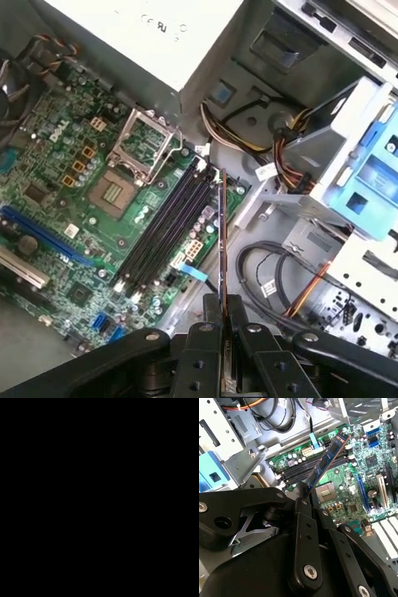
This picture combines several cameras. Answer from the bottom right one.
| proximity winner the green motherboard near (349, 477) vs the ram near (326, 460) | the ram |
| the ram near (326, 460) length estimate | 54mm |
